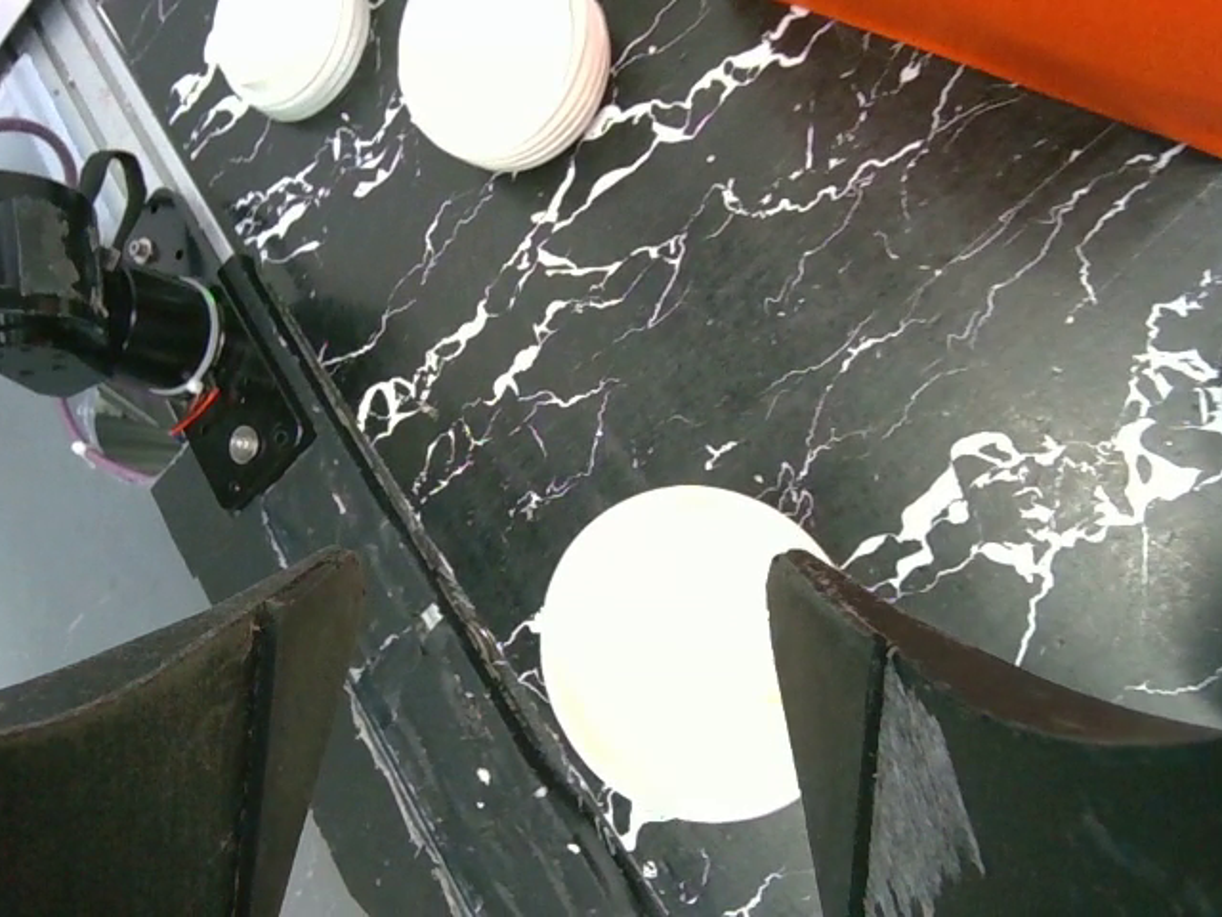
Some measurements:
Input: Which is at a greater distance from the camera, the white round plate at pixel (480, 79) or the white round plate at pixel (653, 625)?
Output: The white round plate at pixel (480, 79)
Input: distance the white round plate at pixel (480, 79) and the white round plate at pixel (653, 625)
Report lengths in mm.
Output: Around 260 mm
